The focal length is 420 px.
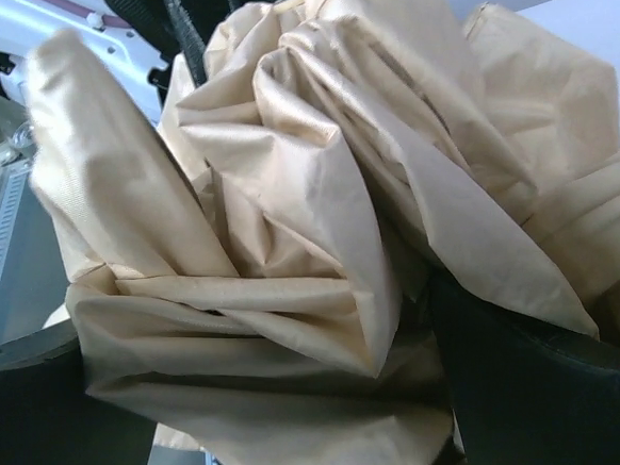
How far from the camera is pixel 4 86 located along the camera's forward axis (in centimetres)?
35.8

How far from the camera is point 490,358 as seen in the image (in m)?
0.096

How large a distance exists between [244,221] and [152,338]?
0.107 feet

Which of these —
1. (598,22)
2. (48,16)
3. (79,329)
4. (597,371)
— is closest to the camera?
(597,371)

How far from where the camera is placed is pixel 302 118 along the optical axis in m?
0.083

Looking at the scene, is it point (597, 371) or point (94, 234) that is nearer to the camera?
point (597, 371)

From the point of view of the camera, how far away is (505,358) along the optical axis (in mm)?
90

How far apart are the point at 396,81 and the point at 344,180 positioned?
1.42 inches

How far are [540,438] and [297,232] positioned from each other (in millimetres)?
60

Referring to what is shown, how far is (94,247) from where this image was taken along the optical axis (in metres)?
0.086

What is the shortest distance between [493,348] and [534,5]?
778 millimetres

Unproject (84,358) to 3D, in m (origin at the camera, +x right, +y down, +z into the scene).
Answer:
(-0.045, 0.025, 0.082)

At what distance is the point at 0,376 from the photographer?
0.061m

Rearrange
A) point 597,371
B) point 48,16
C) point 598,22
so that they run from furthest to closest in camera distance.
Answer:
1. point 598,22
2. point 48,16
3. point 597,371

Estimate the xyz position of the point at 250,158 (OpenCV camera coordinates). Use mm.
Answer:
(-12, -15, 84)

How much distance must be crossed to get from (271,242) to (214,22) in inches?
3.85

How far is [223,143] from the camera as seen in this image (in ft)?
0.277

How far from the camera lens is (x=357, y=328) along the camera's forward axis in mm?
92

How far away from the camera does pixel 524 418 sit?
8.2 cm

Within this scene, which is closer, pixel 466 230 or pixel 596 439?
pixel 596 439

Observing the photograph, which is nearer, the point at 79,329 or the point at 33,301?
the point at 79,329

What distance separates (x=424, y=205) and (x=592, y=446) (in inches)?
1.94

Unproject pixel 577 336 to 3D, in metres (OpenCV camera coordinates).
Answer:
(0.055, 0.022, 0.085)
